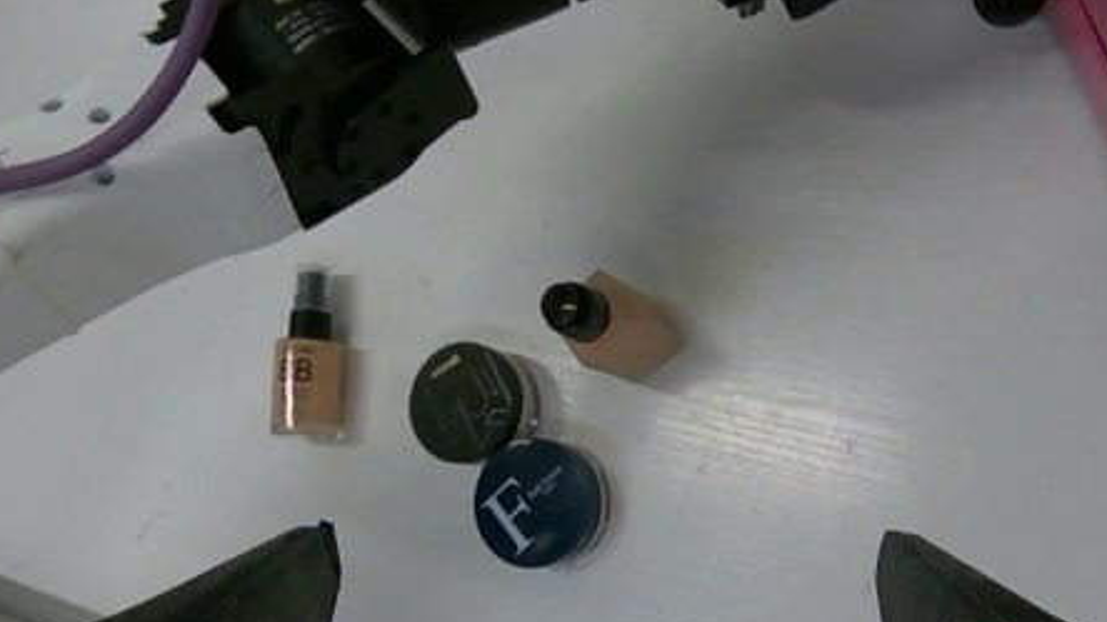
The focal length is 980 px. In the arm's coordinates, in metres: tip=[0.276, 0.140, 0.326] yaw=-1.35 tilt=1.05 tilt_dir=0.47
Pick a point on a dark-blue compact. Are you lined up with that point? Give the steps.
Dark-blue compact: at (538, 503)
Where the gripper would land if lowered vertically: (908, 557)
Gap right in the picture: about -0.169 m
Gap up in the picture: about 0.026 m
Picture right, in the arm's axes = (cos(yaw), sin(yaw)) = (cos(-1.35), sin(-1.35)) = (0.219, -0.976)
Picture up, in the arm's axes = (-sin(yaw), cos(yaw)) = (0.976, 0.219)
Move = gap right * picture right + gap up * picture up = -0.169 * (0.219, -0.976) + 0.026 * (0.976, 0.219) = (-0.012, 0.171) m
Target = tip + move = (0.276, 0.140) + (-0.012, 0.171) = (0.264, 0.311) m
Distance to move = sqrt((-0.012)^2 + 0.171^2) = 0.171 m
Lined up (within 0.02 m)? 0.171 >= 0.02, so no
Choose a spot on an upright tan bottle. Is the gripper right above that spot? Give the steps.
Upright tan bottle: at (613, 318)
Where the gripper would land if lowered vertically: (908, 557)
Gap right in the picture: about -0.109 m
Gap up in the picture: about 0.100 m
Picture right, in the arm's axes = (cos(yaw), sin(yaw)) = (cos(-1.35), sin(-1.35)) = (0.219, -0.976)
Picture up, in the arm's axes = (-sin(yaw), cos(yaw)) = (0.976, 0.219)
Move = gap right * picture right + gap up * picture up = -0.109 * (0.219, -0.976) + 0.100 * (0.976, 0.219) = (0.074, 0.128) m
Target = tip + move = (0.276, 0.140) + (0.074, 0.128) = (0.350, 0.268) m
Distance to move = sqrt(0.074^2 + 0.128^2) = 0.148 m
Lined up (within 0.02 m)? 0.148 >= 0.02, so no
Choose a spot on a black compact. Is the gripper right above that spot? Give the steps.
Black compact: at (471, 395)
Where the gripper would land if lowered vertically: (908, 557)
Gap right in the picture: about -0.206 m
Gap up in the picture: about 0.079 m
Picture right, in the arm's axes = (cos(yaw), sin(yaw)) = (cos(-1.35), sin(-1.35)) = (0.219, -0.976)
Picture up, in the arm's axes = (-sin(yaw), cos(yaw)) = (0.976, 0.219)
Move = gap right * picture right + gap up * picture up = -0.206 * (0.219, -0.976) + 0.079 * (0.976, 0.219) = (0.032, 0.218) m
Target = tip + move = (0.276, 0.140) + (0.032, 0.218) = (0.308, 0.358) m
Distance to move = sqrt(0.032^2 + 0.218^2) = 0.220 m
Lined up (within 0.02 m)? 0.220 >= 0.02, so no
